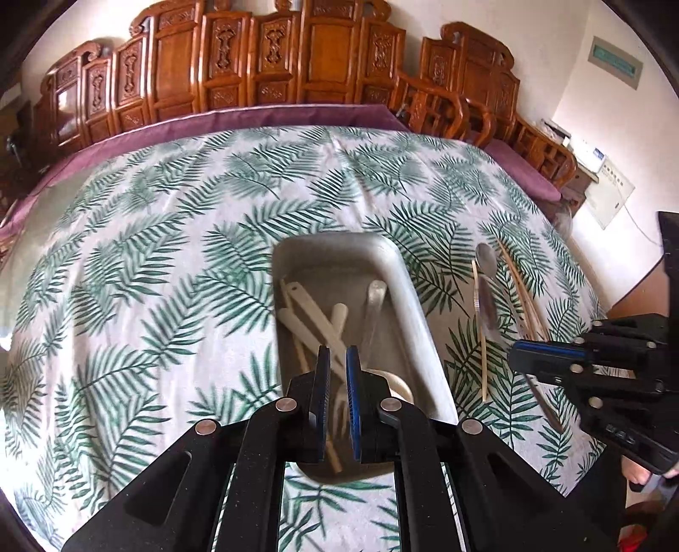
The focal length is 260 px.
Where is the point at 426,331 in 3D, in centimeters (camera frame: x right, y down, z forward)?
(7.1, 3.4, 20.3)

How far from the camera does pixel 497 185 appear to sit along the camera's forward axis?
20.07 inches

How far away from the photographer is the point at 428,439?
62 mm

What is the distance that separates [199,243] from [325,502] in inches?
12.12

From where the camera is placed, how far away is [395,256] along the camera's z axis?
0.250 meters

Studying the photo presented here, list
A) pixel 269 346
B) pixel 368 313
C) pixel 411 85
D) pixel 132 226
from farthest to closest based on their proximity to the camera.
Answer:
pixel 411 85, pixel 132 226, pixel 368 313, pixel 269 346

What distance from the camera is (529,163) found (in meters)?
1.053

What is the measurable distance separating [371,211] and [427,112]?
74.4 centimetres

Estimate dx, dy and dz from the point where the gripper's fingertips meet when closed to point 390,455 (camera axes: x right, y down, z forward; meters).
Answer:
(0.016, 0.015, -0.064)

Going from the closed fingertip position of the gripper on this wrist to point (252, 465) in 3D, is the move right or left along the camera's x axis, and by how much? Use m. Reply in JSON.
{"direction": "left", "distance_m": 0.022}

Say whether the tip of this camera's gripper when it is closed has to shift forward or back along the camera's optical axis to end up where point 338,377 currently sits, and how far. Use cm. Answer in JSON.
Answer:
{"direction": "forward", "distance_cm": 8.3}

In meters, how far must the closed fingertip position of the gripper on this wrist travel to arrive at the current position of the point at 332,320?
0.118

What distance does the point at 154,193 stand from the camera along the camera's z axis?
0.336m

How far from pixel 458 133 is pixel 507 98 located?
3.141 feet

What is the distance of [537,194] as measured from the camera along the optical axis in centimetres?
85.3

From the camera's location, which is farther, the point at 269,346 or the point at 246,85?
the point at 246,85

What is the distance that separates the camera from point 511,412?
21.9 cm

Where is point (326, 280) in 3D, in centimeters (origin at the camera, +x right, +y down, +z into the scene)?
(-1.4, -0.9, 27.6)

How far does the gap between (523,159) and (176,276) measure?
1.567 meters

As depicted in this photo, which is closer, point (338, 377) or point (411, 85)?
point (338, 377)

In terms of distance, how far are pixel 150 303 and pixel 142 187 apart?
26.8 centimetres

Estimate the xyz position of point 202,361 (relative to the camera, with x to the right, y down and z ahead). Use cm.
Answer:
(-12.7, 6.8, 21.2)

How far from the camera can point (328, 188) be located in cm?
38.1

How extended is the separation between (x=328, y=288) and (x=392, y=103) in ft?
3.852

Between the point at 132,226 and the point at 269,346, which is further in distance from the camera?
the point at 132,226

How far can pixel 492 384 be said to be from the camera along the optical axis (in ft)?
0.777

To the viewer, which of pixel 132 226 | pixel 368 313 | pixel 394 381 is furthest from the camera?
pixel 132 226
